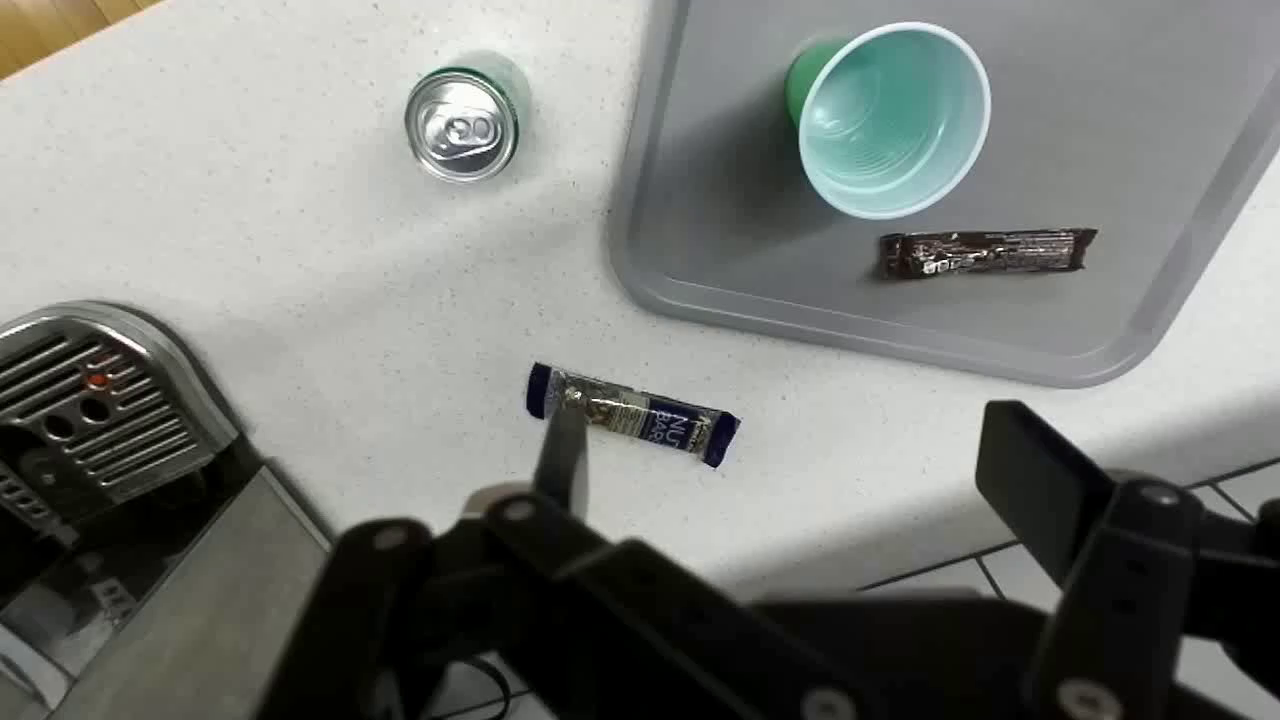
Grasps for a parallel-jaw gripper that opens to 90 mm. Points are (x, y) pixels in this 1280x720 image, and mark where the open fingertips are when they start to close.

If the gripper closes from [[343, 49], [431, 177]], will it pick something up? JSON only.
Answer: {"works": false, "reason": "slips"}

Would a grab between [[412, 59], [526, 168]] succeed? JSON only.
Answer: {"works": true}

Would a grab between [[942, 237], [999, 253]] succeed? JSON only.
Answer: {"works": false, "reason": "too_narrow"}

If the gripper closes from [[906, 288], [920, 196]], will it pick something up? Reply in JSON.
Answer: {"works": false, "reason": "off_balance"}

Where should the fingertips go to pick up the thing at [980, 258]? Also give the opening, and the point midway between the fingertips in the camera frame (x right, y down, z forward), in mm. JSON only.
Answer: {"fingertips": [[978, 276], [990, 212]], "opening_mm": 47, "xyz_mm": [234, -74, 507]}

